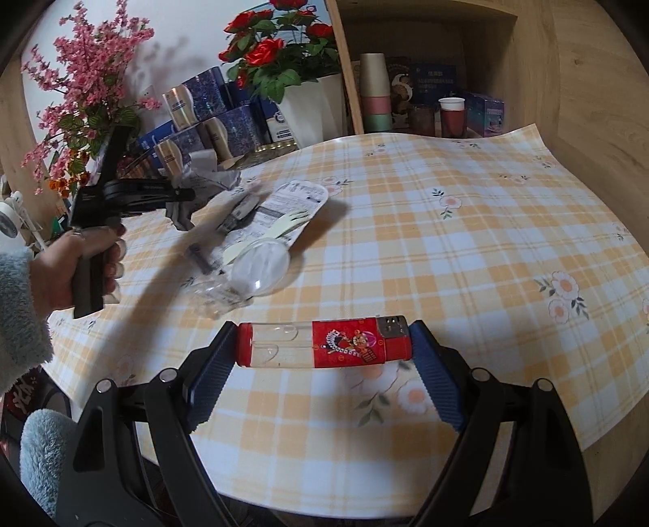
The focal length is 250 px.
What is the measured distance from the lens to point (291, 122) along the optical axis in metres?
0.506

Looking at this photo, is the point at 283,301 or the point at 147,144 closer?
the point at 283,301

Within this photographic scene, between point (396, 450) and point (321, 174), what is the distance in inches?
15.96

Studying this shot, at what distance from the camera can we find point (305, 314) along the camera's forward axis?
213mm

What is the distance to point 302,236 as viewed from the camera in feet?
0.963

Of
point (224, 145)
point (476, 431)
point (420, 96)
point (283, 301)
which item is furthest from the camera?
point (224, 145)

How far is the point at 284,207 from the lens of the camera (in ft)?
0.958

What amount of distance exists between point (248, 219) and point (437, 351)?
0.276 m

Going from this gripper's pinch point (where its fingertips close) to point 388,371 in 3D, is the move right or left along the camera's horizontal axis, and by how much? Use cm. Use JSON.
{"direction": "right", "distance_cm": 4.4}

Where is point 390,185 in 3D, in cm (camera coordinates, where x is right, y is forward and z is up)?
(9.4, 34.3, 10.8)

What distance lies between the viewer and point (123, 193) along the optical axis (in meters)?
0.188

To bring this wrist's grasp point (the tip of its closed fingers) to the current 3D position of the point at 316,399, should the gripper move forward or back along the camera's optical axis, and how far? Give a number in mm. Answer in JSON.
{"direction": "forward", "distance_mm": 26}

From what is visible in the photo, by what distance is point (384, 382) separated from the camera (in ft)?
0.509

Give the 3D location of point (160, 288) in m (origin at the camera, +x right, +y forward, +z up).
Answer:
(-0.222, 0.282, -0.038)

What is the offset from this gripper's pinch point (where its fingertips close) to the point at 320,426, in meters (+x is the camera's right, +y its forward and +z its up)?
(-0.004, 0.011, -0.075)

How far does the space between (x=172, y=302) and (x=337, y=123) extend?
0.494 metres

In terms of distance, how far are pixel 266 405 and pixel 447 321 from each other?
15.3 centimetres

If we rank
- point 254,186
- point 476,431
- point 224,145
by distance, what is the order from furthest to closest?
point 224,145 > point 254,186 > point 476,431

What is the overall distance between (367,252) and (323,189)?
0.095 meters

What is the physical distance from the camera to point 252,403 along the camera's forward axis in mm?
160

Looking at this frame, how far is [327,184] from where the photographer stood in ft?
1.258

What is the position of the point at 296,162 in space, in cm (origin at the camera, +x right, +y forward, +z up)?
(-5.9, 48.7, 20.2)

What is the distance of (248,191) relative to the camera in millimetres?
432

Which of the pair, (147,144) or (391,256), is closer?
(391,256)

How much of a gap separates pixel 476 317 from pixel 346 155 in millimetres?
393

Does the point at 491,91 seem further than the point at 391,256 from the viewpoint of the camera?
Yes

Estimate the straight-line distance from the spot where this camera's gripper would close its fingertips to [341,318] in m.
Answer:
0.075
